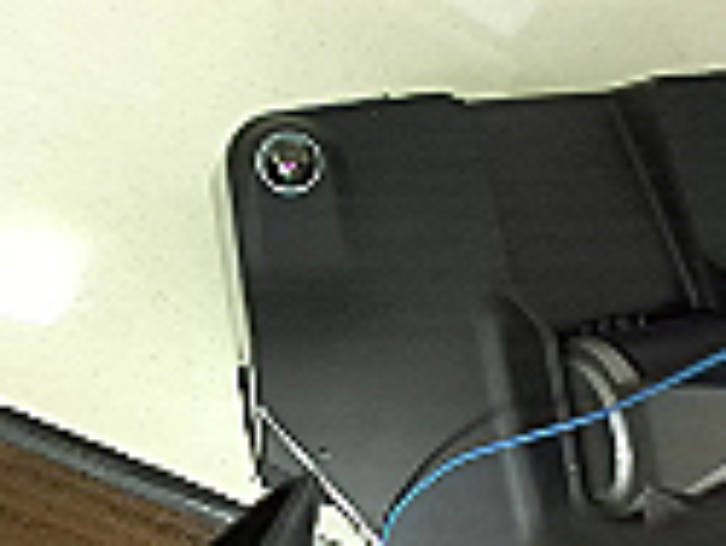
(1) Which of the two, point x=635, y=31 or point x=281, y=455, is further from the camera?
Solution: Point x=635, y=31, I'd say.
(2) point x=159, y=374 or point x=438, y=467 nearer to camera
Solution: That's point x=438, y=467.
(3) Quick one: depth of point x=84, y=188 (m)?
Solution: 0.694 meters from the camera.
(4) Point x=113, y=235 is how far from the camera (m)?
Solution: Looks like 0.691 meters.
